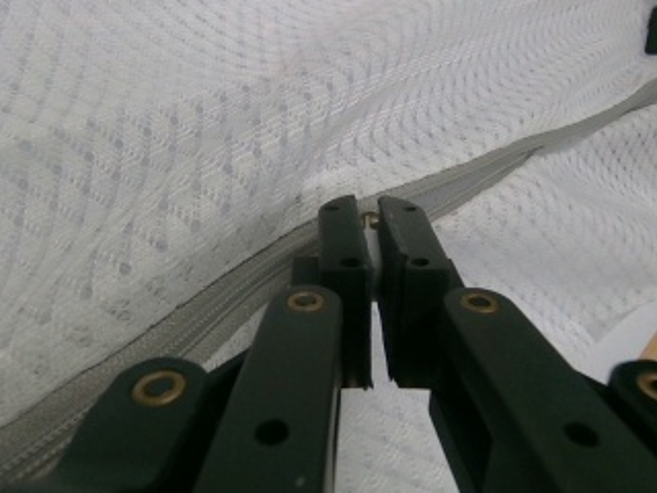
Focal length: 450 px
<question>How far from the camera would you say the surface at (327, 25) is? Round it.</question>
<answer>15 cm</answer>
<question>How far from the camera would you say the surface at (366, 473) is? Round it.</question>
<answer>12 cm</answer>
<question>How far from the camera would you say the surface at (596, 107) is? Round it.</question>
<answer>21 cm</answer>
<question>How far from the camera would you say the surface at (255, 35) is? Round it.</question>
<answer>14 cm</answer>
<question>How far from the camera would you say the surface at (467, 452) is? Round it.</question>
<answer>7 cm</answer>
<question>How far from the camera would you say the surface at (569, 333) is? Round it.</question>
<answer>17 cm</answer>
